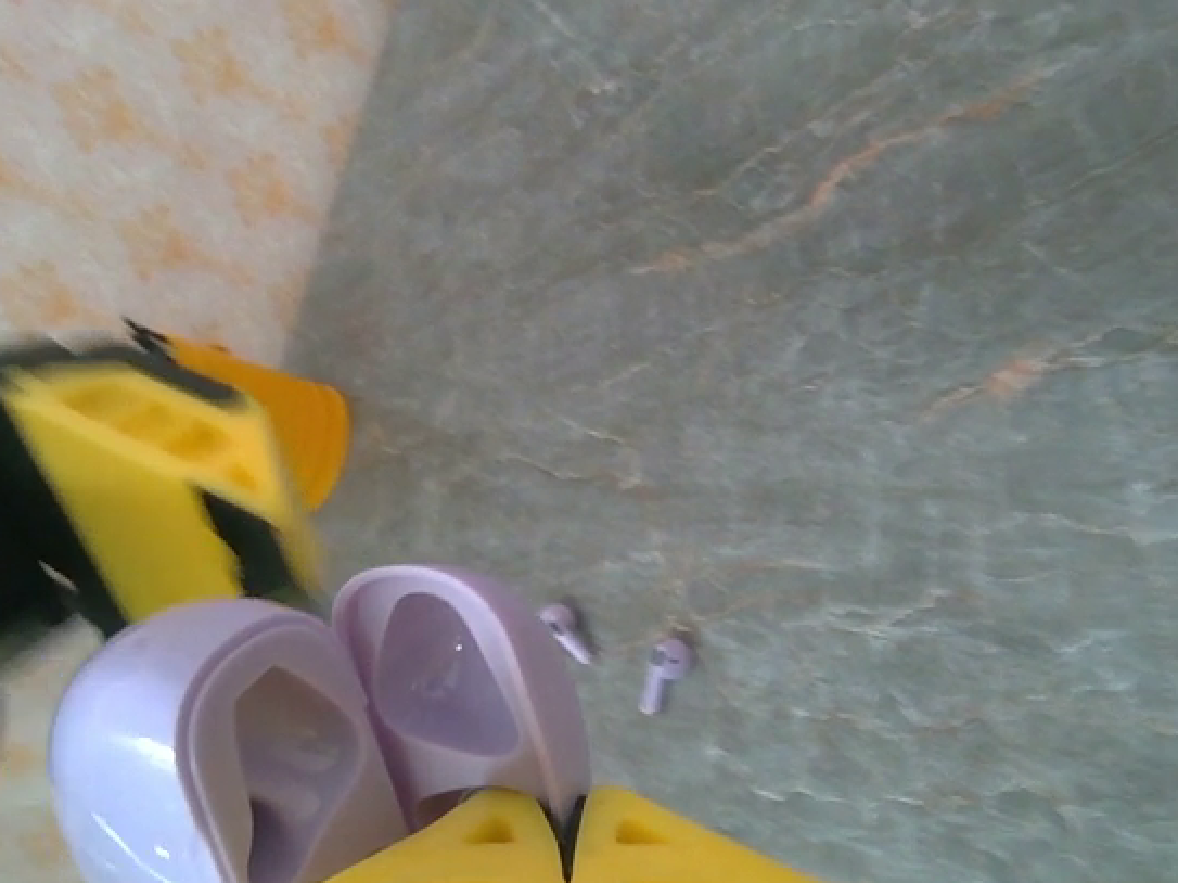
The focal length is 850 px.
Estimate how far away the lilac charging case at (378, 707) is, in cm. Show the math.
Real span ~ 5.0 cm
Edge pixels: (75, 854), (543, 627)
Apparent span = sqrt((543 - 75)**2 + (854 - 627)**2) = 520 px
Depth = focal length * real span / apparent span = 850 * 5.0 / 520 = 8.2 cm
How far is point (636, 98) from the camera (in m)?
0.423
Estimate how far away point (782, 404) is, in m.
0.325
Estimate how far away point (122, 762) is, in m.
0.071
